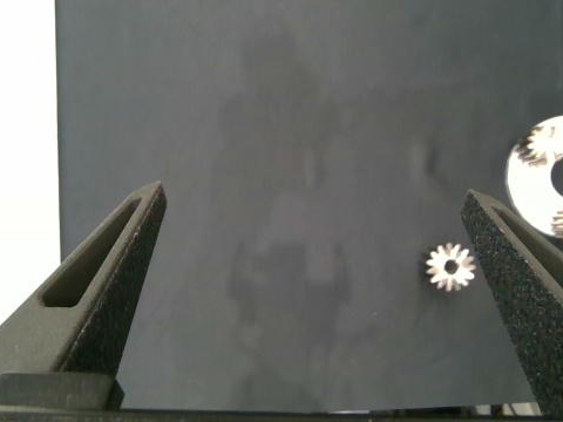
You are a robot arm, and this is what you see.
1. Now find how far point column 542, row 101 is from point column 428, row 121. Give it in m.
0.137 m.
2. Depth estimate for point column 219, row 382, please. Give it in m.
0.427 m.
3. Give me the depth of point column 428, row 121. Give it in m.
0.442 m.
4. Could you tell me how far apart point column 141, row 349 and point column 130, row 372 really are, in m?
0.028 m.
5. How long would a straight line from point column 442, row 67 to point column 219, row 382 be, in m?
0.447 m.
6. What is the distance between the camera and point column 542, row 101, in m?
0.442 m.
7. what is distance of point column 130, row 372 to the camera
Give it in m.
0.428 m.
